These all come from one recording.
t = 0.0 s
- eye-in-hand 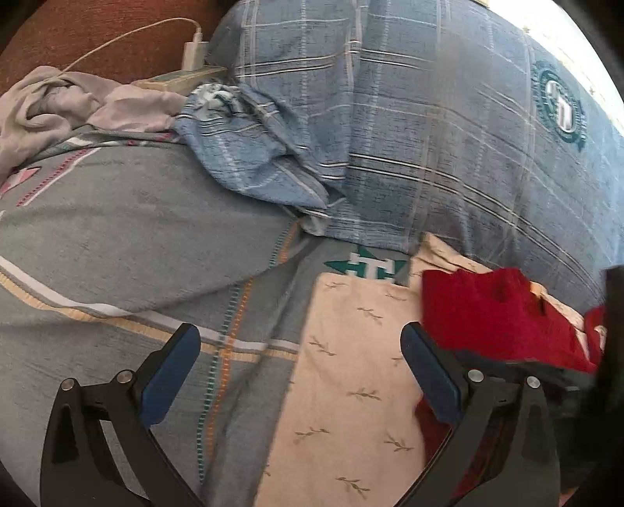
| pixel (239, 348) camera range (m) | 0.161 |
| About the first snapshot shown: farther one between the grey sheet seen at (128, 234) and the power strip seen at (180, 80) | power strip |
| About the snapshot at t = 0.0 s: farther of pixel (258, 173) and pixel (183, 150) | pixel (258, 173) |
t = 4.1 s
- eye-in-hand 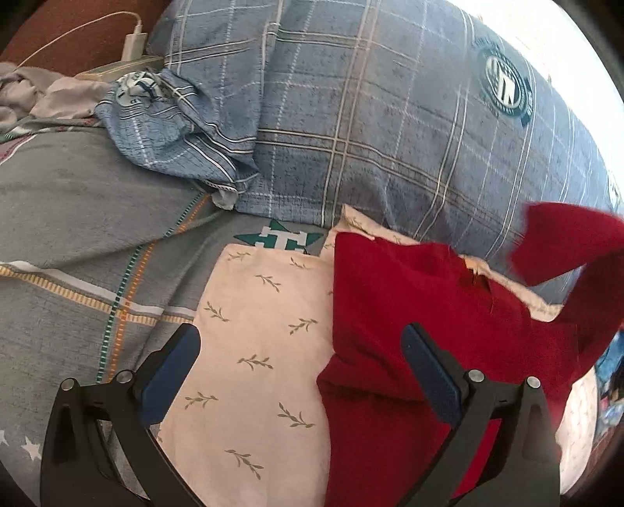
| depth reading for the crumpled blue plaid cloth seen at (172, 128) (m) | 0.200 |
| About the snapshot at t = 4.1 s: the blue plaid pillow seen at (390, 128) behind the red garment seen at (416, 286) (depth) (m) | 0.055 |
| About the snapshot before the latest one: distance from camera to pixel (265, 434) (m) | 0.134 |
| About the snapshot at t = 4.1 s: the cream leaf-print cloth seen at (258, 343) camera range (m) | 0.167 |
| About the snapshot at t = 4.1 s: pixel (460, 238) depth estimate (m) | 0.296 |
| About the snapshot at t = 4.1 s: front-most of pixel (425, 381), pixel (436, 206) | pixel (425, 381) |
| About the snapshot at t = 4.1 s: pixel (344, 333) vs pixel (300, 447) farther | pixel (344, 333) |
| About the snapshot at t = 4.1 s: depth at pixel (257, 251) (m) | 0.246 |
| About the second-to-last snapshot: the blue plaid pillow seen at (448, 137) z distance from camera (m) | 0.223 |
